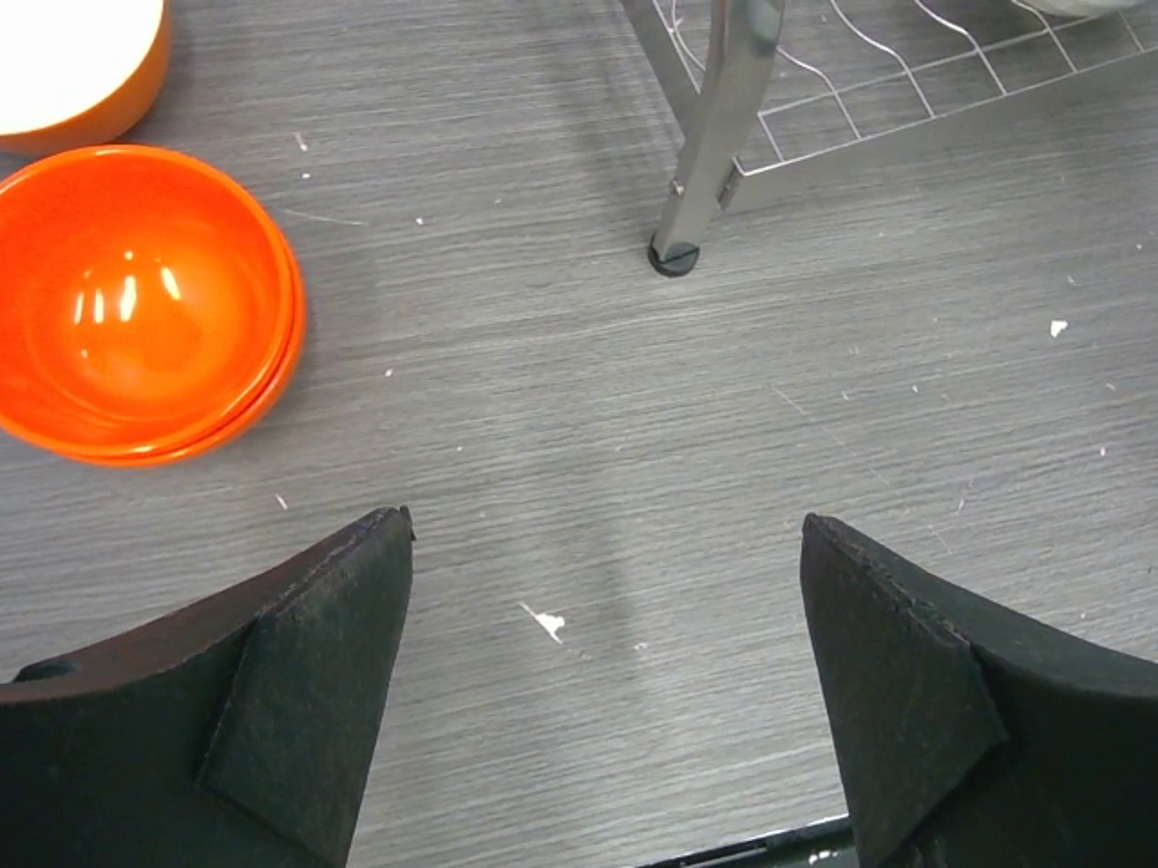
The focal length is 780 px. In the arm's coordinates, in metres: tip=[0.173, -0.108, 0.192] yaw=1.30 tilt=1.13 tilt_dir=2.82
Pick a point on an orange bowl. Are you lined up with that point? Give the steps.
Orange bowl: pixel (113, 275)
Where the gripper would land if it went straight down: (558, 590)
Offset right in the picture ≈ -0.169 m
Offset up in the picture ≈ 0.110 m
Picture right, in the arm's axes = (cos(yaw), sin(yaw)) = (cos(1.30), sin(1.30)) = (0.267, 0.964)
Picture up, in the arm's axes = (-sin(yaw), cos(yaw)) = (-0.964, 0.267)
Move = offset right · picture right + offset up · picture up = -0.169 · (0.267, 0.964) + 0.110 · (-0.964, 0.267) = (-0.151, -0.134) m
Target = tip + move = (0.173, -0.108) + (-0.151, -0.134) = (0.022, -0.242) m
Distance to move = √((-0.151)² + (-0.134)²) = 0.202 m
Lined up (within 0.02 m)? 0.202 ≥ 0.02, so no
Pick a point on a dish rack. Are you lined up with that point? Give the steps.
Dish rack: pixel (816, 89)
Where the gripper would land if it went straight down: (558, 590)
Offset right in the picture ≈ 0.123 m
Offset up in the picture ≈ 0.247 m
Picture right, in the arm's axes = (cos(yaw), sin(yaw)) = (cos(1.30), sin(1.30)) = (0.267, 0.964)
Picture up, in the arm's axes = (-sin(yaw), cos(yaw)) = (-0.964, 0.267)
Move = offset right · picture right + offset up · picture up = 0.123 · (0.267, 0.964) + 0.247 · (-0.964, 0.267) = (-0.205, 0.185) m
Target = tip + move = (0.173, -0.108) + (-0.205, 0.185) = (-0.032, 0.077) m
Distance to move = √((-0.205)² + 0.185²) = 0.276 m
Lined up (within 0.02 m)? 0.276 ≥ 0.02, so no
